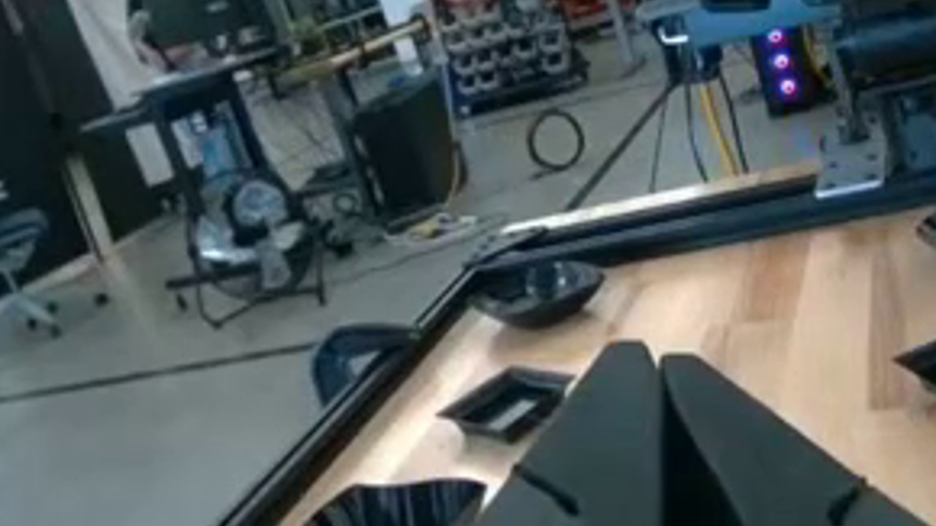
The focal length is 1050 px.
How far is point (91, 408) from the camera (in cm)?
354.2
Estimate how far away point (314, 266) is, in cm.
409.7
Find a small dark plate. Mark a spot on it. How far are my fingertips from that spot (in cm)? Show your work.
Where the fingertips would meet: pixel (671, 396), depth ≈ 11.0 cm
Small dark plate: pixel (511, 401), depth ≈ 55.1 cm
Forward = object depth − fingertip depth = 55.1 − 11.0 = 44.1 cm
Right of the fingertips ≈ -4.3 cm
Down from the fingertips ≈ 8.0 cm
Distance = √(forward² + right² + down²) = √(44.1² + (-4.3)² + 8.0²) = 45.0 cm
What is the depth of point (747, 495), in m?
0.074
